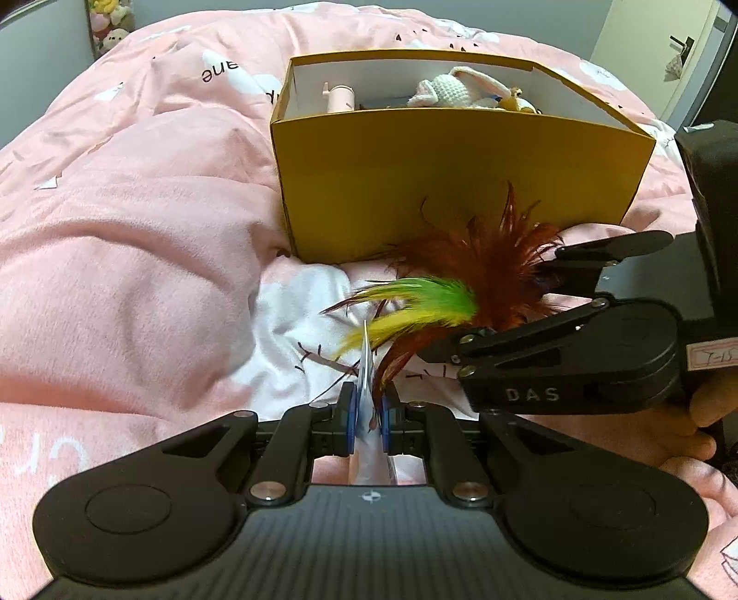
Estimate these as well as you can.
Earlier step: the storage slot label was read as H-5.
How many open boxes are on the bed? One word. One
How far back from the lens is point (478, 302) in meters? A rough figure will do. 0.18
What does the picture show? Two black grippers are working around a bunch of colourful feathers on a pink bed, in front of an open yellow box.
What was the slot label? The slot label was H-5.
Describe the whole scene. A rumpled pink bedcover with printed writing and white patches fills most of the view, with an open mustard-yellow box holding a few small items resting on it. In front of the box, a black gripper marked DAS reaches in from the right near a bunch of reddish-brown, green and yellow feathers, while another black gripper is at the bottom edge. A pale door and part of a wall are visible in the background.
